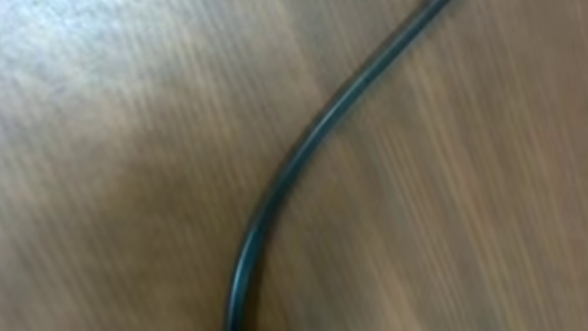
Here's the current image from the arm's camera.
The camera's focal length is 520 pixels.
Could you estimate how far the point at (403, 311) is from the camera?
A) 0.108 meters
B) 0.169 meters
A
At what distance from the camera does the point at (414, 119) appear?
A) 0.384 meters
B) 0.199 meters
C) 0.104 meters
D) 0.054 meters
C
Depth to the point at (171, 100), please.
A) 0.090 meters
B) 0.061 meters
A
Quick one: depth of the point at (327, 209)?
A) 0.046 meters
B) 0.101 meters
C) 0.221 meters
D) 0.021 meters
B
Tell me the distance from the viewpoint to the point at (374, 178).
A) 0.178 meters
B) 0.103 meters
B
